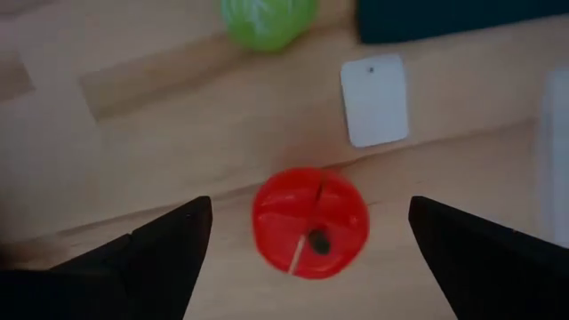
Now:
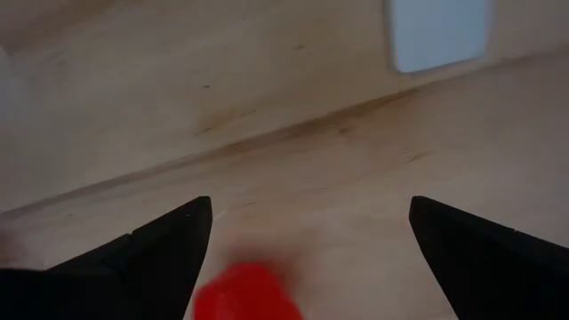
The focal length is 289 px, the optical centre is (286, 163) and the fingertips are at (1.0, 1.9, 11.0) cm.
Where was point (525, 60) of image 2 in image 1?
[439, 142]
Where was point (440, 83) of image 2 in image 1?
[381, 155]
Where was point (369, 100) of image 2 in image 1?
[334, 163]
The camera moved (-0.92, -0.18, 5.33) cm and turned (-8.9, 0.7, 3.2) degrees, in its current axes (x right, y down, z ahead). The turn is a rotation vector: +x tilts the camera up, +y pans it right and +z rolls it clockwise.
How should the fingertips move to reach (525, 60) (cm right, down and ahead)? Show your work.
Match in image 1: (439, 142)
Lens distortion: small
With the camera's turn undone = (439, 142) rotated by (8.9, -0.7, -3.2) degrees = (436, 88)
Shift in x = 436 − 525 = -89 px
Pixels from centre = 436 − 286 = 150 px
Depth = (focal length × move right − pixels from centre × move ahead) ÷ shift = (289 × (-0.92) − 150 × 5.33) ÷ (-89) = (-265.88 − 799.5) ÷ (-89) = -1065.38 ÷ (-89) = 12.0 cm
Right of the camera ≈ 10.1 cm
Down from the camera ≈ -4.3 cm
From the fingertips = (right, down, depth) − fingertips = (10.1, -4.3, 12.0) − (1.0, 1.9, 11.0) = (9.1, -6.2, 1.0) cm
Between the fingers? no
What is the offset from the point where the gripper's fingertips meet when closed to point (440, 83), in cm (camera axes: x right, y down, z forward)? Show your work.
Match in image 1: (381, 155)
Lens distortion: small
With the camera's turn undone = (381, 155) rotated by (8.9, -0.7, -3.2) degrees = (377, 104)
Shift in x = 377 − 440 = -63 px
Pixels from centre = 377 − 286 = 91 px
Depth = (focal length × move right − pixels from centre × move ahead) ÷ shift = (289 × (-0.92) − 91 × 5.33) ÷ (-63) = (-265.88 − 485.03) ÷ (-63) = -750.91 ÷ (-63) = 11.9 cm
Right of the camera = (x − centre x) × depth ÷ focal length = (440 − 286) × 11.9 ÷ 289 = 6.3 cm
Down from the camera = (y − centre y) × depth ÷ focal length = (83 − 163) × 11.9 ÷ 289 = -3.3 cm
From the fingertips = (right, down, depth) − fingertips = (6.3, -3.3, 11.9) − (1.0, 1.9, 11.0) = (5.3, -5.2, 0.9) cm
Between the fingers? no
